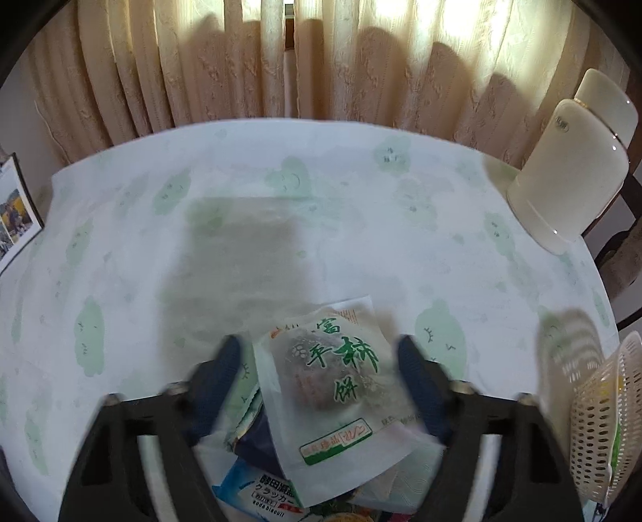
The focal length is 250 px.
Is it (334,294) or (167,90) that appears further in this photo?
(167,90)

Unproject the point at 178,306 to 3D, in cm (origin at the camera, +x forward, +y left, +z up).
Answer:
(15.3, 10.0, -2.5)

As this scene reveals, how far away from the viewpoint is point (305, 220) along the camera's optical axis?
199 millimetres

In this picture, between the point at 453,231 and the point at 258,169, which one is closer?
the point at 453,231

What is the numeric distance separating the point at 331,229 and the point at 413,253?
6.9 centimetres

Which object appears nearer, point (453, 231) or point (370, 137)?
point (453, 231)

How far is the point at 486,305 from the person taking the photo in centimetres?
16.9

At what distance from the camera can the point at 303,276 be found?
0.173 m

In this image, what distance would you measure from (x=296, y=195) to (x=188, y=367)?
16.5 centimetres

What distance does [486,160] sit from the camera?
0.888 feet

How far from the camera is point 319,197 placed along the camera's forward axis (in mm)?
214

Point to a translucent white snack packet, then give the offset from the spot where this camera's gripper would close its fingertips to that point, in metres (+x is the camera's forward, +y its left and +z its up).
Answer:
[333, 386], offset (-0.031, -0.006, -0.015)

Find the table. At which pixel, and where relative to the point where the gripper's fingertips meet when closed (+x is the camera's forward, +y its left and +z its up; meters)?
(361, 249), offset (0.057, -0.032, 0.052)

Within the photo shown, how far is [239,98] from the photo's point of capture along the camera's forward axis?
0.526 m

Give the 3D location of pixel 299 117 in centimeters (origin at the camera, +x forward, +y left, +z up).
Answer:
(66.4, 6.3, 48.4)

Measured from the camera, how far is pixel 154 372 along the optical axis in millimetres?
127

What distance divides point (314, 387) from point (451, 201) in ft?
0.752

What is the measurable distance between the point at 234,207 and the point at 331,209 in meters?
0.085

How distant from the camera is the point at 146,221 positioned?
191mm
